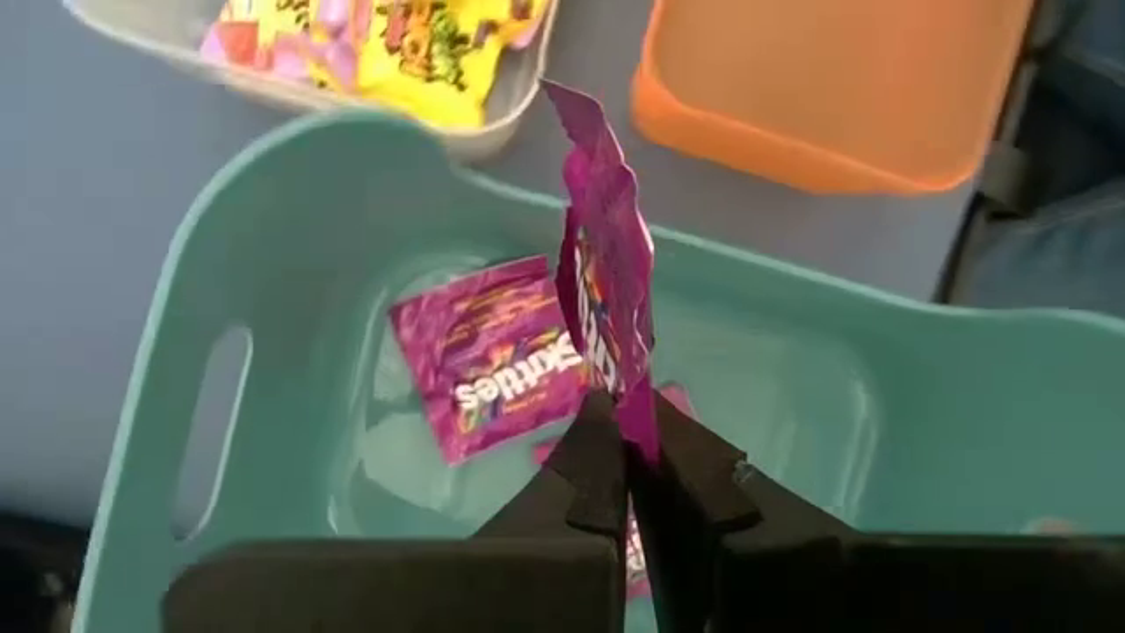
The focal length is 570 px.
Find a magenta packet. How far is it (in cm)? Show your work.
Pixel: (498, 370)
Edges: (463, 278), (522, 431)
Size in the image = √((522 - 463)² + (431 - 278)²) = 164 px
Physical size ≈ 7.3 cm
Depth = focal length × physical size / size in the image = 570 × 7.3 / 164 = 25.4 cm
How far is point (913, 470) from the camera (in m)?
0.24
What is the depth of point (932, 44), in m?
0.23
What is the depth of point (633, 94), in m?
0.26
